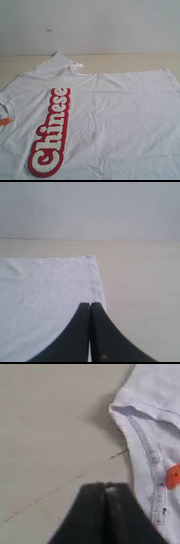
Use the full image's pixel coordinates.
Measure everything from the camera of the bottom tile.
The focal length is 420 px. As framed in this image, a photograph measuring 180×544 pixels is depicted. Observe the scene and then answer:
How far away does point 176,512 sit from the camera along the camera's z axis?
33.6 cm

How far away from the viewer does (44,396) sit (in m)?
0.471

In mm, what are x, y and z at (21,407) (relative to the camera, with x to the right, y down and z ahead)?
(-75, -51, 459)

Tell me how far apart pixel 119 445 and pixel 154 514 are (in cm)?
8.8

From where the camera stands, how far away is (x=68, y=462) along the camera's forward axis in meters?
0.389

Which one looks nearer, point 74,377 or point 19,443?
point 19,443

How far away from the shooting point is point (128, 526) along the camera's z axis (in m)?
0.093

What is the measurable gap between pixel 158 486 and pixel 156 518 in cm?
3.4

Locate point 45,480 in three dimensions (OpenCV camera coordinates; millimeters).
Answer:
(-38, 23, 375)

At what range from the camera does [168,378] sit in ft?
1.570

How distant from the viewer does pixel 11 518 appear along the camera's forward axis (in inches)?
13.73

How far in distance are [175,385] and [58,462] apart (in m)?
0.169

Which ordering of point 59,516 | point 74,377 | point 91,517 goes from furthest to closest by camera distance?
point 74,377 > point 59,516 > point 91,517

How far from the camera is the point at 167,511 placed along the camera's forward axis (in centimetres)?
33.7

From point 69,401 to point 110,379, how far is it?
5.9 cm

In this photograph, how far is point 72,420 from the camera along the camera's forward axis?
0.434 metres
